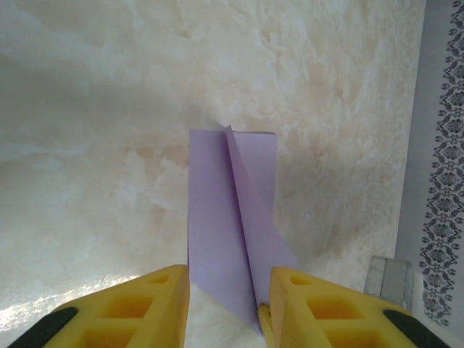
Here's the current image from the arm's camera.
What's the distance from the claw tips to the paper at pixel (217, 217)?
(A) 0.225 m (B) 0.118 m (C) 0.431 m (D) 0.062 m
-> (B) 0.118 m
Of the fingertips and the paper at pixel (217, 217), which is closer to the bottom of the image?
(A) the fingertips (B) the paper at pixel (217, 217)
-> (A) the fingertips
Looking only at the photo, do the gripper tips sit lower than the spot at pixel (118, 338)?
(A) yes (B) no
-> (B) no
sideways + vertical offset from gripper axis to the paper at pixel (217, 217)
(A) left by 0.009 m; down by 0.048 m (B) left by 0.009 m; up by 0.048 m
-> (A) left by 0.009 m; down by 0.048 m
